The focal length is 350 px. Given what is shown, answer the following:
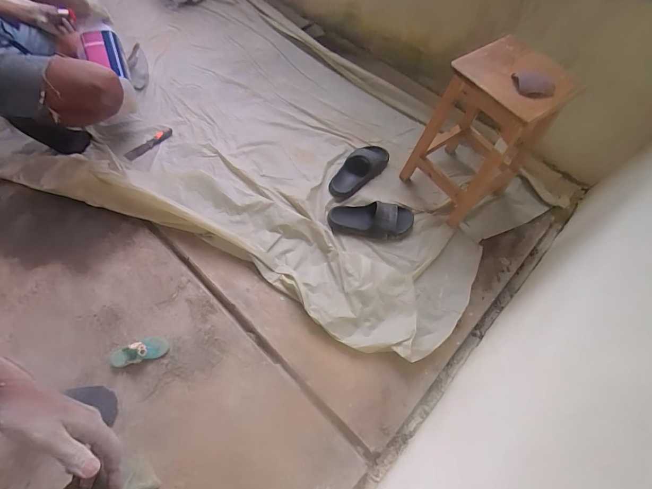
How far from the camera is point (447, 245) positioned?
4.243 ft

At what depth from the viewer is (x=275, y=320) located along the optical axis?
1109 mm

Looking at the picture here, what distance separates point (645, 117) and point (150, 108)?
1931mm

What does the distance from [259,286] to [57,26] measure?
127.2cm

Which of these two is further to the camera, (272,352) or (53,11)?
(53,11)

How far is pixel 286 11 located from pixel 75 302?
185.5 centimetres

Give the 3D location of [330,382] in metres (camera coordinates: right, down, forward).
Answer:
(0.013, 0.405, 1.039)

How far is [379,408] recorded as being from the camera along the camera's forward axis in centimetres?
100.1

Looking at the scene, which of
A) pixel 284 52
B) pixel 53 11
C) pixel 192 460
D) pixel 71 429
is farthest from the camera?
pixel 284 52

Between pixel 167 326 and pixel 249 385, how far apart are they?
0.31m

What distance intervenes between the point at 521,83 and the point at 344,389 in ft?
3.22

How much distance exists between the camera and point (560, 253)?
118.7cm

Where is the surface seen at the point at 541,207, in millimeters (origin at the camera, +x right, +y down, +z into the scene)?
(859, -149, 1402)

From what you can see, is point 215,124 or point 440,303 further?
point 215,124

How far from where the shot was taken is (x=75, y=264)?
1.16 m

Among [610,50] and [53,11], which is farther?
[53,11]

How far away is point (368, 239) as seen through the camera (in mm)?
1263

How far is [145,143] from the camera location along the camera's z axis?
1.43 metres

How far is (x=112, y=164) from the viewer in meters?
1.33

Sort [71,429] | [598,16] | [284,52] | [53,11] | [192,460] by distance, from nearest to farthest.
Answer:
[71,429] < [192,460] < [598,16] < [53,11] < [284,52]

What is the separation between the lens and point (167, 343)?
1.04 m

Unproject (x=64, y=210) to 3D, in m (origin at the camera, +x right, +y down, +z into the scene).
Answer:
(-0.923, -0.119, 1.250)

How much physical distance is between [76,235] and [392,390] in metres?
1.17
